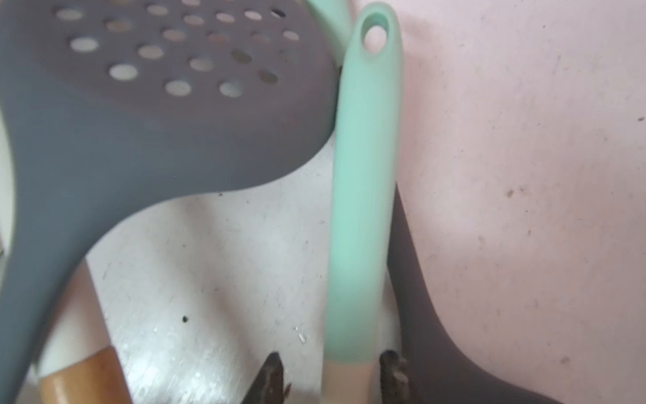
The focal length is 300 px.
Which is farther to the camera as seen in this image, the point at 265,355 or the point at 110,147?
the point at 265,355

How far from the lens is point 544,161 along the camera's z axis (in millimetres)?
132

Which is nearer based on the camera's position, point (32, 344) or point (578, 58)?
point (32, 344)

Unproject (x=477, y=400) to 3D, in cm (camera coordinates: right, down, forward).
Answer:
(5.5, 6.6, 10.5)

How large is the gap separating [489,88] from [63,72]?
0.523ft

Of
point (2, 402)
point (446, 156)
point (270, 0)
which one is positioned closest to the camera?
point (2, 402)

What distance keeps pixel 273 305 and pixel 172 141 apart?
0.255 feet

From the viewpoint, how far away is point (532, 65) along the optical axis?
139 mm

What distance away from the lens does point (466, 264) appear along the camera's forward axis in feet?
0.420

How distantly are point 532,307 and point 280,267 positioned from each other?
109 millimetres

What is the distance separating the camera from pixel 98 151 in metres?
0.077

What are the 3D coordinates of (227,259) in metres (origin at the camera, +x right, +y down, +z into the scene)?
(-0.042, 0.024, 0.134)

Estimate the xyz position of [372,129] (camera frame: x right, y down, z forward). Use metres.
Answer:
(0.017, -0.023, 0.101)

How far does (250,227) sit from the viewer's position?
0.135m

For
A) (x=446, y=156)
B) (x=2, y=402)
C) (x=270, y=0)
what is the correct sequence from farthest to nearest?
(x=446, y=156) → (x=270, y=0) → (x=2, y=402)

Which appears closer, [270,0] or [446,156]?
[270,0]

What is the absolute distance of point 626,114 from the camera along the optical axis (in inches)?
5.24

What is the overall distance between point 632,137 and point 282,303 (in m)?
0.173

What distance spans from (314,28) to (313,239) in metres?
0.080

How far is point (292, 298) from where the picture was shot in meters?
0.130

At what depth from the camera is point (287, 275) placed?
0.131m

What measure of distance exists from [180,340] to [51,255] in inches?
2.69

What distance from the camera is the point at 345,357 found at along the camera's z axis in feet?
0.306
